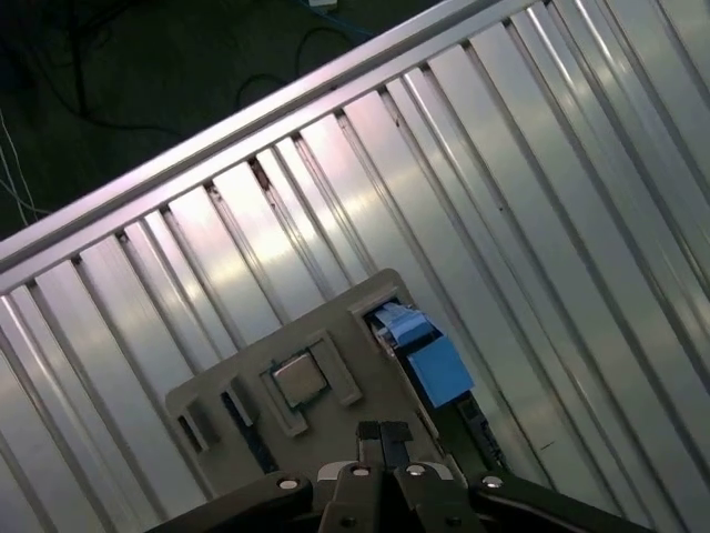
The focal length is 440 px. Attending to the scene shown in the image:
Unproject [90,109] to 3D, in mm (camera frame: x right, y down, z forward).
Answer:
(-704, -436, 1170)

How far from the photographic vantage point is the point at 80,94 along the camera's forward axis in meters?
1.17

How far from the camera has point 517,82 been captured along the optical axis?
0.36 meters

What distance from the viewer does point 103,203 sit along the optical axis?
1.137 ft

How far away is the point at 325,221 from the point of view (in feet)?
1.16

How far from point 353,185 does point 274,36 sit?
1.04 metres

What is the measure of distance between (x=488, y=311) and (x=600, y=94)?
20.6 centimetres

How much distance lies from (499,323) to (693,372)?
0.17 m

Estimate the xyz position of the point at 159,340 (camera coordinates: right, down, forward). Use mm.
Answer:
(-153, 55, 348)

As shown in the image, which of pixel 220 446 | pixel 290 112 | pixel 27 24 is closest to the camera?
pixel 220 446

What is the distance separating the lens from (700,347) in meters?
0.36

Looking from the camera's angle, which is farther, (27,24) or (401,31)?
(27,24)

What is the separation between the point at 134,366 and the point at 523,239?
0.33m

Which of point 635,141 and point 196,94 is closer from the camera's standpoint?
point 635,141

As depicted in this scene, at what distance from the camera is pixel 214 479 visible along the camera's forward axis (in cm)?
33.9

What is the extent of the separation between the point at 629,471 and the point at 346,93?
388 millimetres

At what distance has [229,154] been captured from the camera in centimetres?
35.2

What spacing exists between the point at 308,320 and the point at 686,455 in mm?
332

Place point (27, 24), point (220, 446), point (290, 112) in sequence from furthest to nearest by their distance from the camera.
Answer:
1. point (27, 24)
2. point (290, 112)
3. point (220, 446)

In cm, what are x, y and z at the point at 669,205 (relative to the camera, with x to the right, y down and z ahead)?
(26.6, -5.5, 36.5)

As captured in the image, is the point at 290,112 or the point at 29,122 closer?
the point at 290,112

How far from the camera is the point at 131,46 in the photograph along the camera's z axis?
1171mm

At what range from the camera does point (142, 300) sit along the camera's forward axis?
1.141ft
